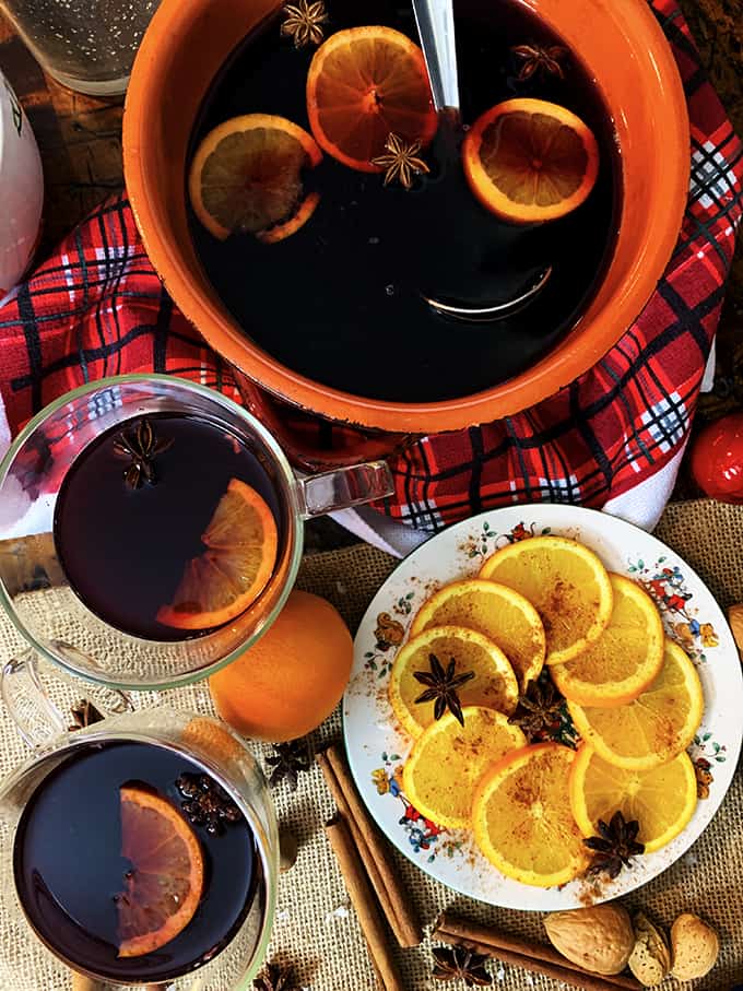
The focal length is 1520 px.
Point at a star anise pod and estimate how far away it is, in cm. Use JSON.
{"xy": [140, 452], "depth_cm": 63.2}
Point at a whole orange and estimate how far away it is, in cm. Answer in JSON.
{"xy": [287, 673], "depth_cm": 67.0}
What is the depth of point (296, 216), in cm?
58.6
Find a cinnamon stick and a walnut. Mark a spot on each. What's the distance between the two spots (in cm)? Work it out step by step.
Cinnamon stick: at (372, 851), depth: about 73.4 cm
Walnut: at (593, 936), depth: about 72.1 cm
Offset across the image: about 11.2 cm
Depth offset = 73.4 - 72.1 = 1.3 cm
Distance = sqrt(offset across the image^2 + depth offset^2) = sqrt(11.2^2 + 1.3^2) = 11.3 cm
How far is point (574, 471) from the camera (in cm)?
73.4
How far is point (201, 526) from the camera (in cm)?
62.8
